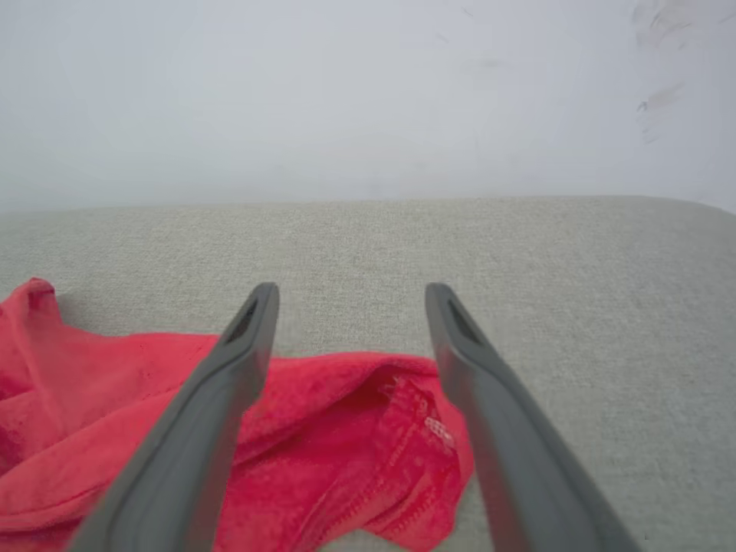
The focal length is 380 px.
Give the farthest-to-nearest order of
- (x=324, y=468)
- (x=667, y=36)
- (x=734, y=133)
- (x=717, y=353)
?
(x=734, y=133)
(x=667, y=36)
(x=717, y=353)
(x=324, y=468)

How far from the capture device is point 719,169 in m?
0.506

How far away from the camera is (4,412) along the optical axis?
0.178 meters

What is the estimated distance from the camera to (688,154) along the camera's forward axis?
495 mm

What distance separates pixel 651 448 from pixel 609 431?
19 mm

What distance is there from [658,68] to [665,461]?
45.7 centimetres

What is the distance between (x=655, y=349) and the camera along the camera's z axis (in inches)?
8.57

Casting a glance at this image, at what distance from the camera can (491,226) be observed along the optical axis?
0.317 metres

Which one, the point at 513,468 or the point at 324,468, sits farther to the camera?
the point at 324,468

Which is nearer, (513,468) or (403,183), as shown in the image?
(513,468)

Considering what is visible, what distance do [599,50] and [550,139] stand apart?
0.357 feet

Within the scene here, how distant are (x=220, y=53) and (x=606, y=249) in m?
0.461

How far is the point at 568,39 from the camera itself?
415 millimetres

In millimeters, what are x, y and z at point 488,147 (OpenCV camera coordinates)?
(160, -171, 502)

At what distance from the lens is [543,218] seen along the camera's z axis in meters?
0.326

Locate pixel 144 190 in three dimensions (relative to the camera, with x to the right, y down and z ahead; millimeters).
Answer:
(-354, -136, 567)

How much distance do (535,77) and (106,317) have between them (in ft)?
1.648

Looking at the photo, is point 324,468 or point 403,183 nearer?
point 324,468

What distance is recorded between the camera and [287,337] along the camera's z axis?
22.9 cm

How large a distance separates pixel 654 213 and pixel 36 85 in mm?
741

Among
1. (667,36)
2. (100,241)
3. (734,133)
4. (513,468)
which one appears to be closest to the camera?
(513,468)

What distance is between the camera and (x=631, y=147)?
0.494 m

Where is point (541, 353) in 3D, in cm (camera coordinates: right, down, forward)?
(9.8, 4.4, 21.6)
